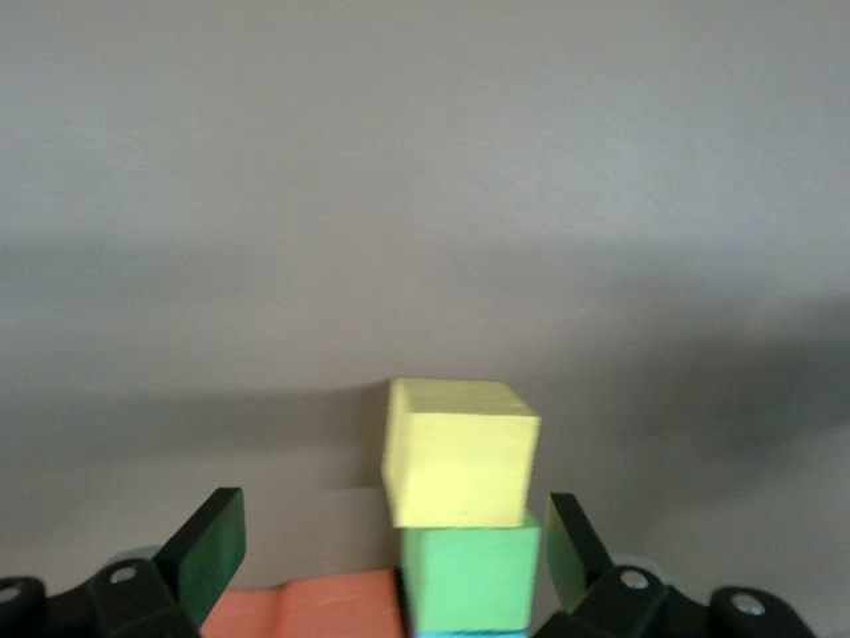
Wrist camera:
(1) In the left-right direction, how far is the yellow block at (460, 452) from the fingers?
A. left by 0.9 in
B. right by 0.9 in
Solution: B. right by 0.9 in
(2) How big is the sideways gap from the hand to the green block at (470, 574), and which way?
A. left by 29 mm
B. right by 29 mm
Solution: B. right by 29 mm
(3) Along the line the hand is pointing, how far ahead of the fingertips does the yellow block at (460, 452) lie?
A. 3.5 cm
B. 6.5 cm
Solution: B. 6.5 cm
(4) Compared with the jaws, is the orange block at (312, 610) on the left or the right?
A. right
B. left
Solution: B. left
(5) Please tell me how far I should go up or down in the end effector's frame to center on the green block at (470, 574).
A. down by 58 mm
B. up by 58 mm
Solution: A. down by 58 mm
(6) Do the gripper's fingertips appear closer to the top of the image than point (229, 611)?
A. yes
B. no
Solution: A. yes
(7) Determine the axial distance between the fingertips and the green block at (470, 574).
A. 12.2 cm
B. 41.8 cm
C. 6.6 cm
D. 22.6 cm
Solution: C. 6.6 cm
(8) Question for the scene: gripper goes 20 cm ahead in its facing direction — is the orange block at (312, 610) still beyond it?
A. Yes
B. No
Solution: B. No
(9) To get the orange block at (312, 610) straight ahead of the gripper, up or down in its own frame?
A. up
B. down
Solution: B. down
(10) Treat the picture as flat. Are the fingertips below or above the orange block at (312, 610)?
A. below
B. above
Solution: B. above
